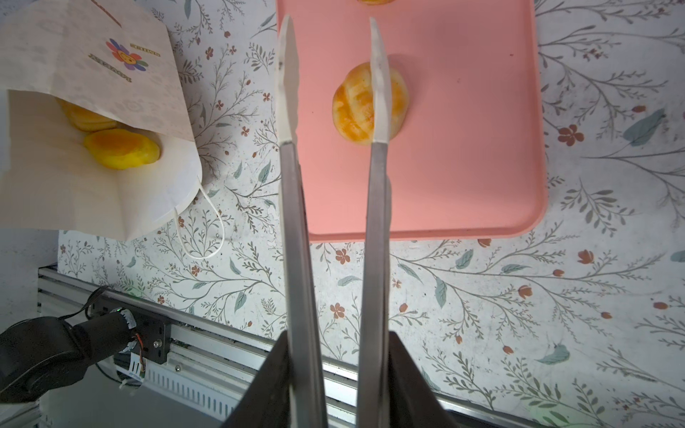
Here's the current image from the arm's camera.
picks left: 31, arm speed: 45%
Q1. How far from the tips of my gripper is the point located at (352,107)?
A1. 20.7 centimeters.

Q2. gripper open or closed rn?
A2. Open, fingers apart

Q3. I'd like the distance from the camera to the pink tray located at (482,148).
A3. 24.0 centimeters.

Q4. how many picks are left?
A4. There are 31 picks left.

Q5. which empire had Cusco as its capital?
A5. Cusco was the capital of the Inca Empire.

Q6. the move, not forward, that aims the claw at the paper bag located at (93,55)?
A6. Left: 27.3 centimeters and up: 11.0 centimeters.

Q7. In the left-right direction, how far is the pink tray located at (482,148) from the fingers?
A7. Right: 14.5 centimeters.

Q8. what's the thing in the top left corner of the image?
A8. It's a white bag or paper container with a colourful flower logo, lying open with yellow items inside.

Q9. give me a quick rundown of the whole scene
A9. Two long gripper fingers reach over a pink tray with round yellow-and-white bread-like items on it. A white bag with yellow items inside sits at the upper left, and everything rests on a white surface with a floral print. A metal rail and some black hardware with wiring run along the lower left.

